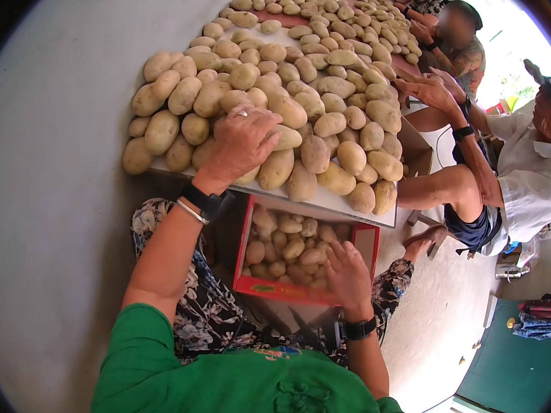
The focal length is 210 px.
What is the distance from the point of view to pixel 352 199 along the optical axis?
0.382 meters

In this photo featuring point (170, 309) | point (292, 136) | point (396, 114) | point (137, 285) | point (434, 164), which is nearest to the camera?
point (137, 285)

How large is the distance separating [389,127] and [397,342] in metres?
0.962

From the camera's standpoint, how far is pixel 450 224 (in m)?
0.518

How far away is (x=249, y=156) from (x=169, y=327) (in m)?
0.251

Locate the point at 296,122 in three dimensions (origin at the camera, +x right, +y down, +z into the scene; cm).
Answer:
(3.5, -14.4, 34.4)

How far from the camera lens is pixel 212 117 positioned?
339 millimetres

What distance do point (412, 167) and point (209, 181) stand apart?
0.879m

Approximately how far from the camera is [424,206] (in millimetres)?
513

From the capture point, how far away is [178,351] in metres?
0.299

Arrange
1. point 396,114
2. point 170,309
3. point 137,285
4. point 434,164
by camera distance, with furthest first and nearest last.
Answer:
point 434,164
point 396,114
point 170,309
point 137,285

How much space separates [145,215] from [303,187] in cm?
26.2

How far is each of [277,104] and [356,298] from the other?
35.2cm

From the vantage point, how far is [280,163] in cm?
35.6

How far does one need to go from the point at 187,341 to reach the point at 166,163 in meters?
0.323

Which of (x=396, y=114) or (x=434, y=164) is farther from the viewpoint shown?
(x=434, y=164)

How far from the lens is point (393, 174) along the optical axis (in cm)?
37.4

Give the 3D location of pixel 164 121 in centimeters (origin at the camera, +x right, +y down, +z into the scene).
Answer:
(-18.8, -14.9, 30.7)

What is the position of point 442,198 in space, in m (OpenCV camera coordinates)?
(0.452, -0.029, 0.446)

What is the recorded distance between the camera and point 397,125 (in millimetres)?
386

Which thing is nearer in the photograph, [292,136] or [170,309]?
[170,309]

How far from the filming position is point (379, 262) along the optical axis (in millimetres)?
849
